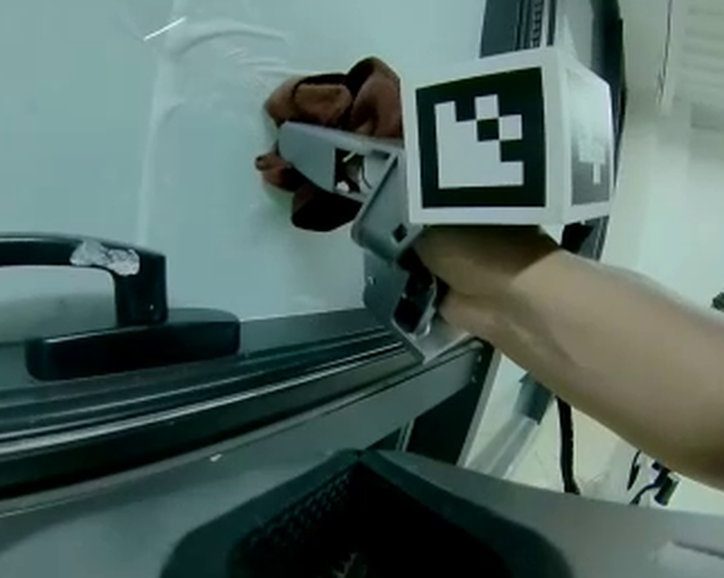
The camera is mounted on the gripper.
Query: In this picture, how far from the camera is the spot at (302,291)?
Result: 29.9 cm
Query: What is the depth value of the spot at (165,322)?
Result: 16.4 cm
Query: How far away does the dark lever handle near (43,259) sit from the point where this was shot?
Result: 11.3 cm
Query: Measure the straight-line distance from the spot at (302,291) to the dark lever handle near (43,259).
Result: 20.4 cm
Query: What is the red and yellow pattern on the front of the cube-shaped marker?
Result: The pattern on the cube-shaped marker is black and white, not red and yellow.
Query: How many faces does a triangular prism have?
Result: Five faces
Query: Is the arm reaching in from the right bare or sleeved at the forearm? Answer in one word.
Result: Bare
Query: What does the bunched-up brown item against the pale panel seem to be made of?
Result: Cloth or fabric
